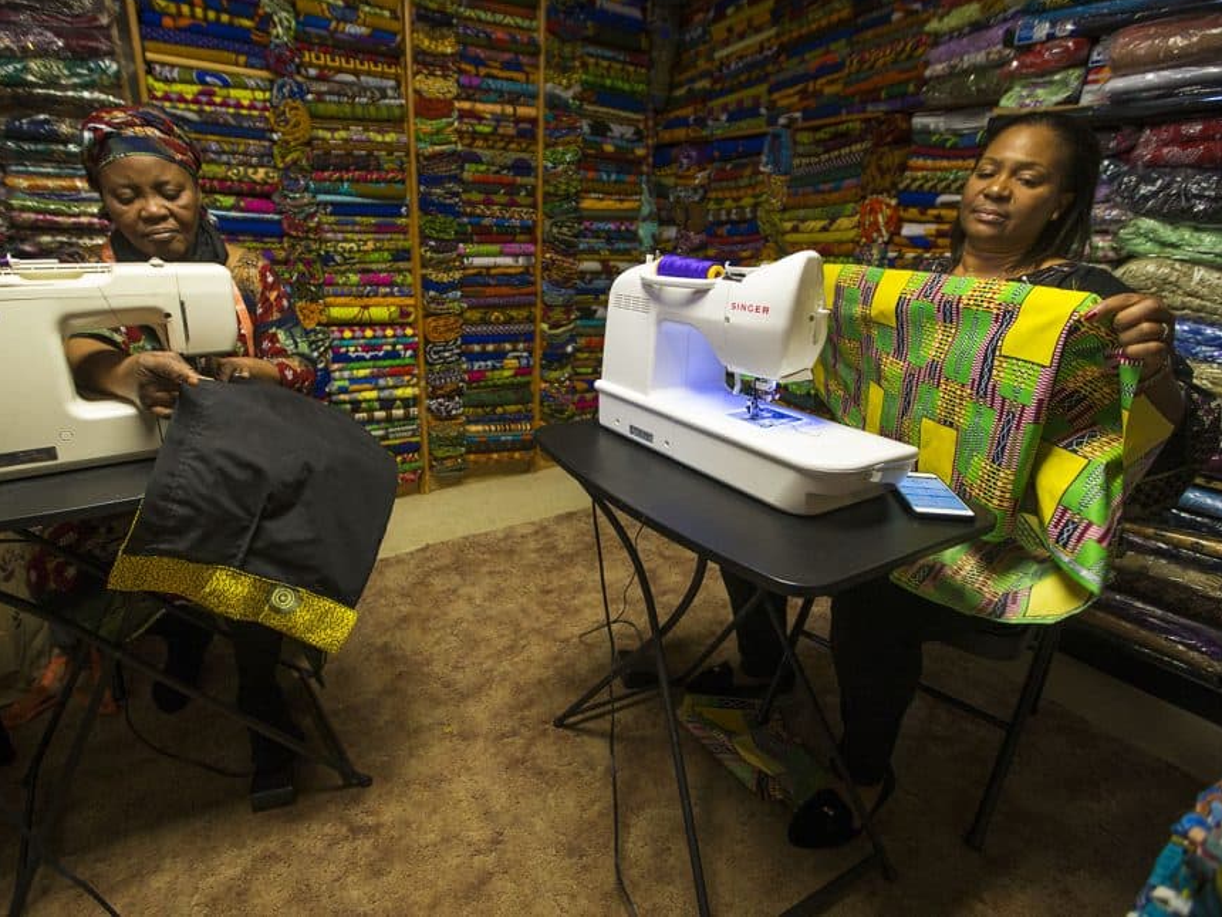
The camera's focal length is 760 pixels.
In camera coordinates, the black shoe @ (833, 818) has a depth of 1.317 meters.
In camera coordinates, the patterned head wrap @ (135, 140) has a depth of 1.274 meters.
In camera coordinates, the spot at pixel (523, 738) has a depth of 1.544 meters.
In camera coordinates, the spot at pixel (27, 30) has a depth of 1.751 meters.
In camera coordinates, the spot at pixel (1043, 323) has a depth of 1.040 meters.
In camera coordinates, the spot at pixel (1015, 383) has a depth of 1.070 meters.
